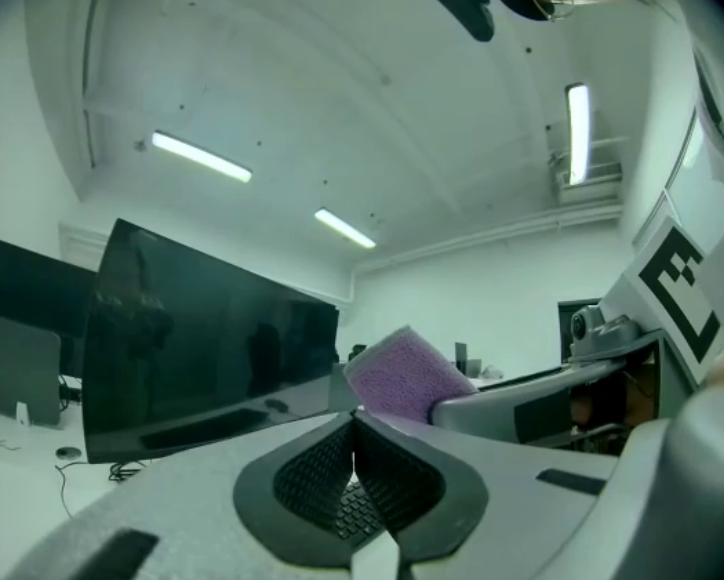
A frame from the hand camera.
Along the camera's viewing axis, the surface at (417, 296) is 3.70 m out.
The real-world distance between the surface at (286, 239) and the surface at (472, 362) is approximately 3.62 m.
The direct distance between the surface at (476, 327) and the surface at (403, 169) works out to 2.52 m.
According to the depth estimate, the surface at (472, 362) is 2.32 m from the camera.
